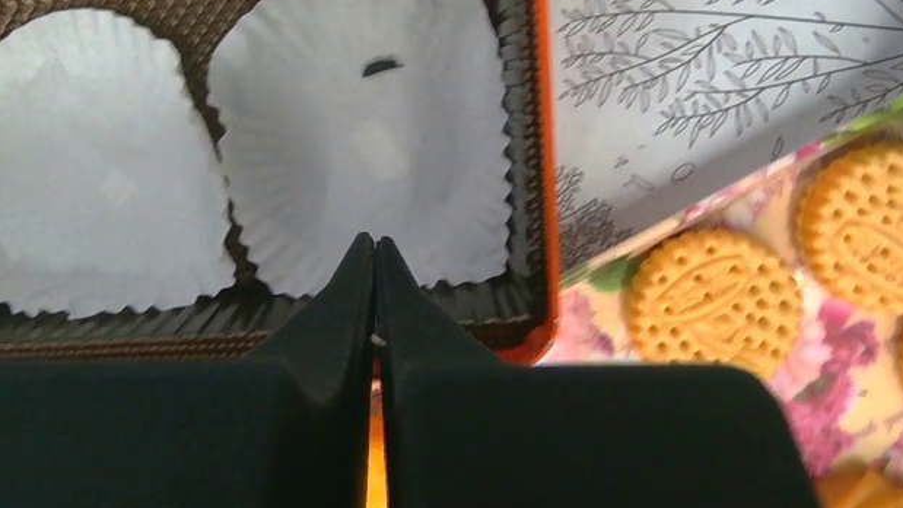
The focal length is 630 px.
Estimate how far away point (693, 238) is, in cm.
17.9
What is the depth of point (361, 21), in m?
0.178
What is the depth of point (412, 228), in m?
0.184
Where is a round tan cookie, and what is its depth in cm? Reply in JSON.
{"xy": [712, 305], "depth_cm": 17.8}
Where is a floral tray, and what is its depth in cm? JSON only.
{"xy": [858, 425], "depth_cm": 18.9}
